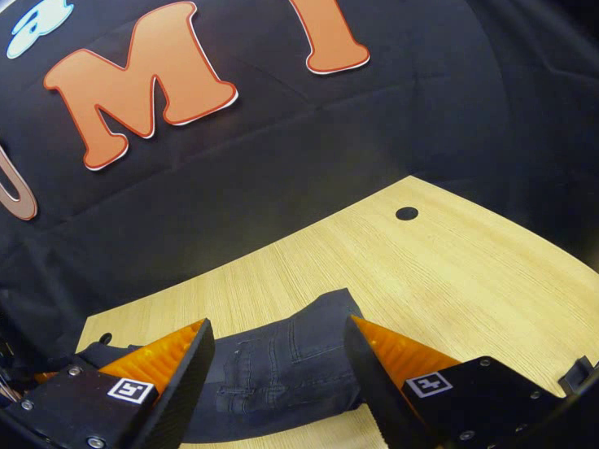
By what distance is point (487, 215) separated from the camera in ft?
1.562

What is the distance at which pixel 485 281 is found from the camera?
0.349 meters

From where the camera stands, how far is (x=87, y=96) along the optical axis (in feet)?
1.006

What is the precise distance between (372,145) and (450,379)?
61.1 centimetres

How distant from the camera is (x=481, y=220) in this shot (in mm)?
471

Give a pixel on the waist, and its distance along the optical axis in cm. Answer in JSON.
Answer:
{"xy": [277, 371], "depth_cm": 31.8}

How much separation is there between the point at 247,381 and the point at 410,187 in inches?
25.41

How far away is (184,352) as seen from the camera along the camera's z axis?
0.105 meters

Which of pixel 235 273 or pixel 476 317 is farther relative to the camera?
pixel 235 273

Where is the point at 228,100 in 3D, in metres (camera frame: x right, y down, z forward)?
(-0.125, -0.258, 0.415)

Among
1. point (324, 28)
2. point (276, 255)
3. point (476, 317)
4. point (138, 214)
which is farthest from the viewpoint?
point (276, 255)

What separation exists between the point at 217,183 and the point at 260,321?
0.319m

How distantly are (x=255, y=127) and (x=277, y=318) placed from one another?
0.406 meters

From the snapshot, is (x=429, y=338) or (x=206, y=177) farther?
(x=206, y=177)

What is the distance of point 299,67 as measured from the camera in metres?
0.424

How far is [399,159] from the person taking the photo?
0.655 meters

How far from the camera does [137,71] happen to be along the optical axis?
317 millimetres

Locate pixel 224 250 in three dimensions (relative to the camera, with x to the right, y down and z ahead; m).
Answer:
(-0.181, 0.074, 0.613)
